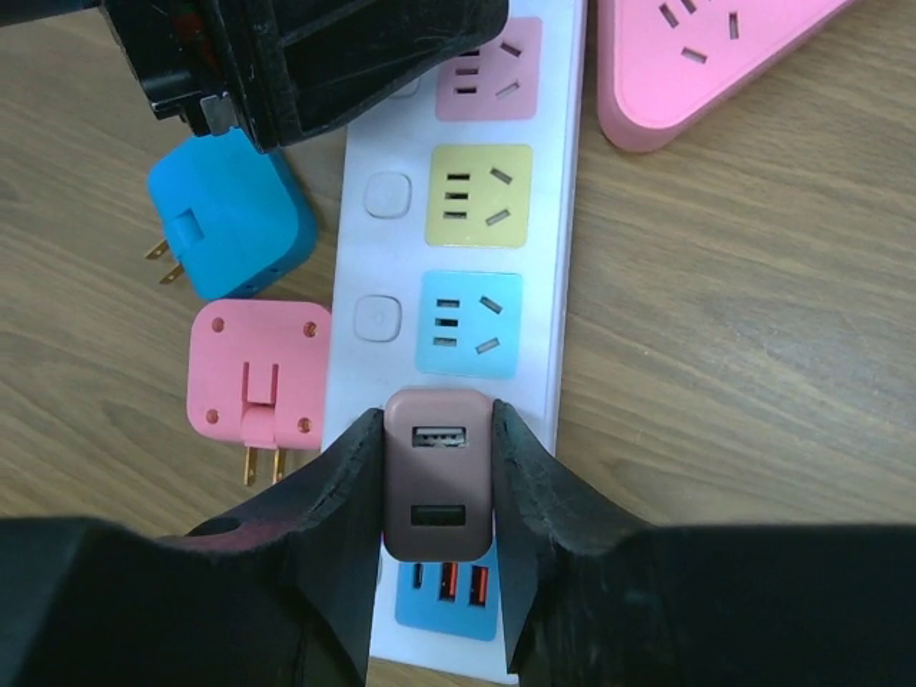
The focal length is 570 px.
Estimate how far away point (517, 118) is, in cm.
16.7
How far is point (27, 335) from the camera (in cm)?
25.1
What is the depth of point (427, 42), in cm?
13.8
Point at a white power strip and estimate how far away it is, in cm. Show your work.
Position in the image: (455, 201)
Edge pixels: (341, 214), (570, 231)
Apparent size = √((570 − 341)² + (231 − 214)²) = 230 px
Physical size ≈ 7.1 cm
Depth = focal length × physical size / apparent size = 570 × 7.1 / 230 = 17.6 cm
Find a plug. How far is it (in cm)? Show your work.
Position in the image: (239, 228)
Edge pixels: (181, 147), (261, 289)
Apparent size = √((261 − 181)² + (289 − 147)²) = 163 px
Physical size ≈ 6.1 cm
Depth = focal length × physical size / apparent size = 570 × 6.1 / 163 = 21.3 cm
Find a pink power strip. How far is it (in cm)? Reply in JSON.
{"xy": [673, 56], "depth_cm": 18.4}
